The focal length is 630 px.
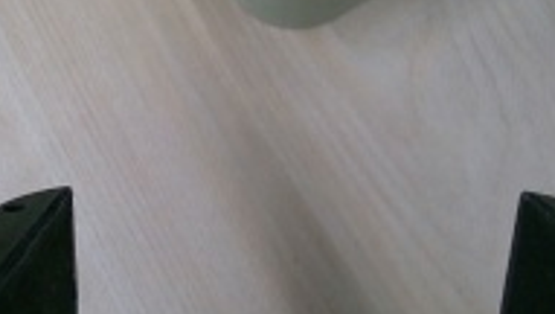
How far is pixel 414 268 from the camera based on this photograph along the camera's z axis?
17.4 cm

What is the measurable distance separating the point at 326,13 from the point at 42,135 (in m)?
0.09

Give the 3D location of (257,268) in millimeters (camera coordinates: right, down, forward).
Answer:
(-6, 31, 174)

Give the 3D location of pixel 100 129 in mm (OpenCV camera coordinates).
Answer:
(-50, -8, 176)

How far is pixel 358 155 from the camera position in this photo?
0.18 meters

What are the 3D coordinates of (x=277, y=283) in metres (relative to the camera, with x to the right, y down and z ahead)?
(0.000, 0.035, 0.174)

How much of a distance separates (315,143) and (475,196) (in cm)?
4.5

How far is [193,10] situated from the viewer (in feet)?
0.58

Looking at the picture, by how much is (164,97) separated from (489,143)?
90mm

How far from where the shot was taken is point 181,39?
0.18 m

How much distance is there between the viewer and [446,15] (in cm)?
17.9

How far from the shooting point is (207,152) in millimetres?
176

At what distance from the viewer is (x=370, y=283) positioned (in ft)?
0.57

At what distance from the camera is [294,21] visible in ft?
0.56

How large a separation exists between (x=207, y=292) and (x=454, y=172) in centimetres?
7.5

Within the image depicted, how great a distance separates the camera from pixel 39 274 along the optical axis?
0.261ft

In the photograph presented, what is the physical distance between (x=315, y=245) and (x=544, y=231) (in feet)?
0.29
